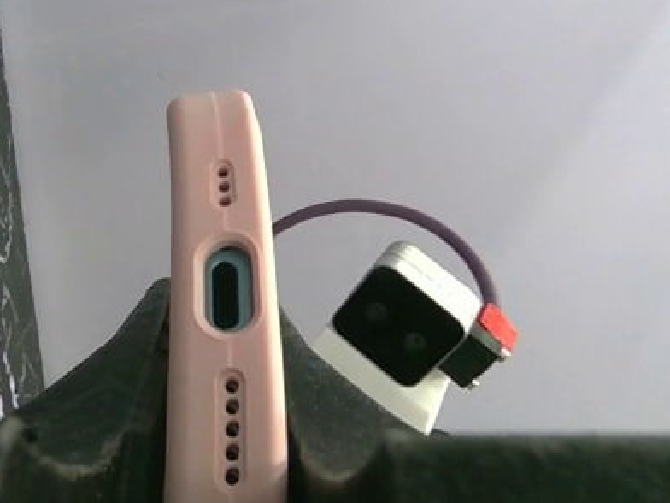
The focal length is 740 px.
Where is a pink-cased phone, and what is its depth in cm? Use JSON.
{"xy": [226, 464], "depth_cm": 8.0}
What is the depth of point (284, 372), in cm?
9.5
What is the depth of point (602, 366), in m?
0.726
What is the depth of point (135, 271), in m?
0.780
